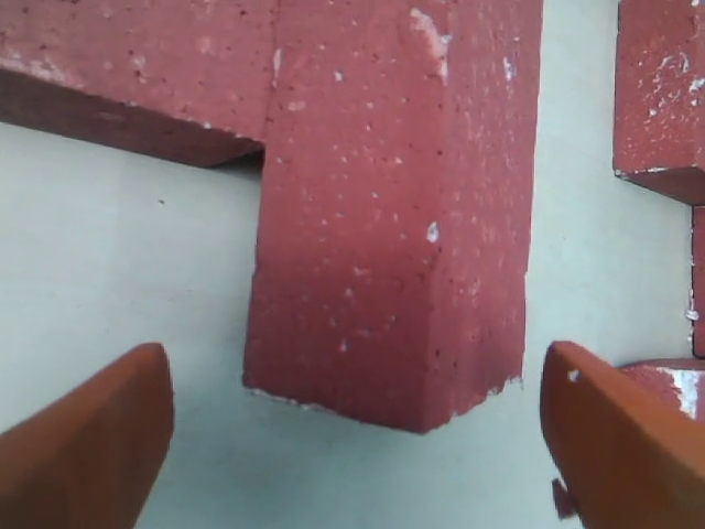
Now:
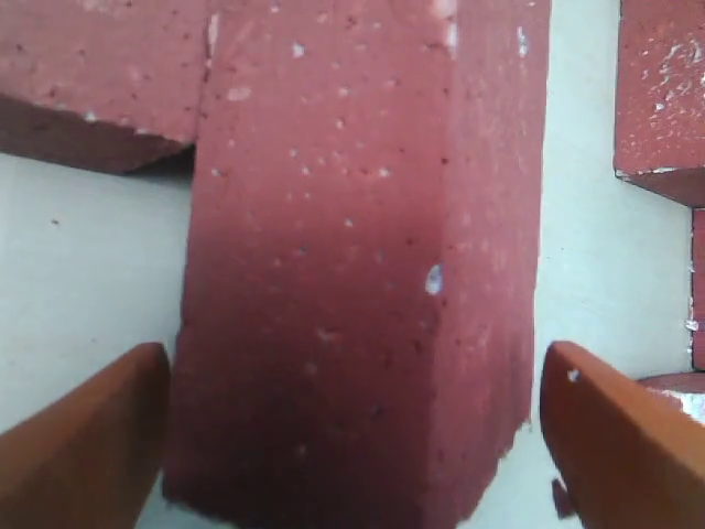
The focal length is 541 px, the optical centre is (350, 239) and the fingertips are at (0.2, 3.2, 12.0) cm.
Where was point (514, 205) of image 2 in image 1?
[502, 195]
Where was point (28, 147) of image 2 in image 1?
[149, 146]
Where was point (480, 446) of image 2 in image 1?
[470, 368]
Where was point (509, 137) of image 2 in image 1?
[496, 141]
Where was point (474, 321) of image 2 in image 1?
[464, 271]
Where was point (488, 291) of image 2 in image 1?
[477, 254]
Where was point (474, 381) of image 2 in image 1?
[466, 311]
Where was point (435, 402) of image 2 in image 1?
[432, 314]
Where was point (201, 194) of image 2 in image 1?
[269, 176]
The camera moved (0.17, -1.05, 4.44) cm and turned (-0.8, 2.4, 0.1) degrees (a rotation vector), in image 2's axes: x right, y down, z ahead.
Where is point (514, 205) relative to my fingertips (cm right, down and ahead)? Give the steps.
Match in image 1: (502, 195)
Lens distortion: small
Corrected for the turn = (502, 195) rotated by (0.8, -2.4, -0.1) degrees = (478, 188)
Parallax in x = 478 − 514 = -36 px
Pixels from centre = 478 − 350 = 128 px
Depth = (focal length × move right − pixels from centre × move ahead) / parallax = (541 × 0.17 − 128 × 4.44) / (-36) = (91.97 − 568.32) / (-36) = -476.35 / (-36) = 13.2 cm
Right of the camera = (x − centre x) × depth / focal length = (514 − 350) × 13.2 / 541 = 4.0 cm
Down from the camera = (y − centre y) × depth / focal length = (205 − 239) × 13.2 / 541 = -0.8 cm
Offset = (right, down, depth) − fingertips = (4.0, -0.8, 13.2) − (0.2, 3.2, 12.0) = (3.8, -4.0, 1.2) cm
Between the fingers? no
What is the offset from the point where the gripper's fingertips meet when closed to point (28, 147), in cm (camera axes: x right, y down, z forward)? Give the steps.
Match in image 1: (149, 146)
Lens distortion: small
Corrected for the turn = (149, 146) rotated by (0.8, -2.4, -0.1) degrees = (122, 137)
Parallax in x = 122 − 28 = 94 px
Pixels from centre = 122 − 350 = -228 px
Depth = (focal length × move right − pixels from centre × move ahead) / parallax = (541 × 0.17 − (-228) × 4.44) / 94 = (91.97 − (-1012.32)) / 94 = 1104.29 / 94 = 11.7 cm
Right of the camera = (x − centre x) × depth / focal length = (28 − 350) × 11.7 / 541 = -7.0 cm
Down from the camera = (y − centre y) × depth / focal length = (147 − 239) × 11.7 / 541 = -2.0 cm
Offset = (right, down, depth) − fingertips = (-7.0, -2.0, 11.7) − (0.2, 3.2, 12.0) = (-7.2, -5.2, -0.3) cm
Between the fingers? no
